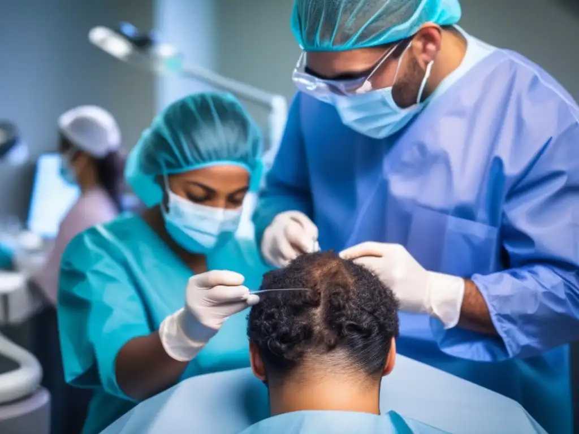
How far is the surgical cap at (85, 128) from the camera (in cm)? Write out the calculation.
Edge pixels: (59, 131), (120, 131)
True size: about 18.9 cm
Size in pixels = 120 - 59 = 61 px
Focal length: about 650 px
Depth = focal length * true size / size in pixels = 650 * 18.9 / 61 = 201.4 cm
